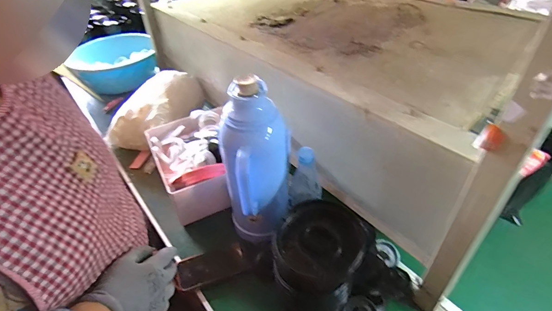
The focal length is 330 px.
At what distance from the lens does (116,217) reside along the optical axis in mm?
456

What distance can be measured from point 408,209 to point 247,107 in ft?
1.088

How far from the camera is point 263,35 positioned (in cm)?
88.3

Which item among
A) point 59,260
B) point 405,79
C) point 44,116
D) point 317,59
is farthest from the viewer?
point 317,59

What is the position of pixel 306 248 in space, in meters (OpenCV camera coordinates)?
(0.050, 0.153, 0.549)

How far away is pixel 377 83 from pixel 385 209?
238 millimetres

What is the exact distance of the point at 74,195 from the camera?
0.379 meters

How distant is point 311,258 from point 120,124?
74.1 centimetres

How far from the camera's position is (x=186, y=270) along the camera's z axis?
2.241 ft

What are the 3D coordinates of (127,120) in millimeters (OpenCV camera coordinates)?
(-455, -108, 977)

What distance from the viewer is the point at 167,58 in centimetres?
121.6

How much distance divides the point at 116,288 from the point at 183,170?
1.378 ft

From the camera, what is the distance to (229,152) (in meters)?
0.619

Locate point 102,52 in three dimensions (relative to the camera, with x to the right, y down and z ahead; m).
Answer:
(-0.749, -0.443, 1.374)

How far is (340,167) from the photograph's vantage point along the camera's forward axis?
2.294 ft

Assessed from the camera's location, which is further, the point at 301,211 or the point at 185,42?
the point at 185,42

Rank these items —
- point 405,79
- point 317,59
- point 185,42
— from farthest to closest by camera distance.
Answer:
point 185,42, point 317,59, point 405,79

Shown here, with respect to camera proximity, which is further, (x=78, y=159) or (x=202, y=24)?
(x=202, y=24)

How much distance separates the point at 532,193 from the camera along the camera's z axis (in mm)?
737

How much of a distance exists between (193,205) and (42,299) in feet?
1.459

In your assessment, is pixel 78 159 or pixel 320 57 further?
pixel 320 57

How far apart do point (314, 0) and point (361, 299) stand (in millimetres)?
909

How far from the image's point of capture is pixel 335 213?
556 millimetres
